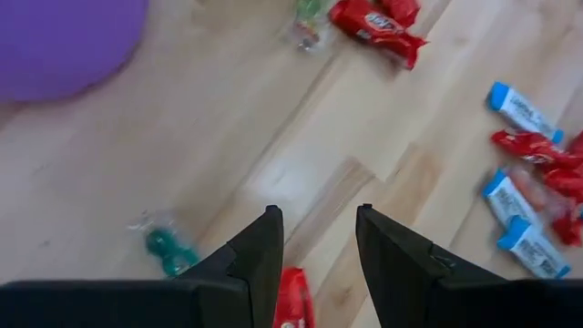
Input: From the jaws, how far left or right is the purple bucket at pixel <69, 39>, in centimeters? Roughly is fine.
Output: left 16
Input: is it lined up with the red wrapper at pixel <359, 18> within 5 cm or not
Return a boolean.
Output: False
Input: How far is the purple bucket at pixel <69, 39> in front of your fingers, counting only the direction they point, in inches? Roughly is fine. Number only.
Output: 4
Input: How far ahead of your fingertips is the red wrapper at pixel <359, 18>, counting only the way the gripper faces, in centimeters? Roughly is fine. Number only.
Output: 18
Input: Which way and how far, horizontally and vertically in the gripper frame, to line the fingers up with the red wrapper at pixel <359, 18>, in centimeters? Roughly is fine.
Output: right 4, up 9
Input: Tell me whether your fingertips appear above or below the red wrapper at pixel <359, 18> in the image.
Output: Below
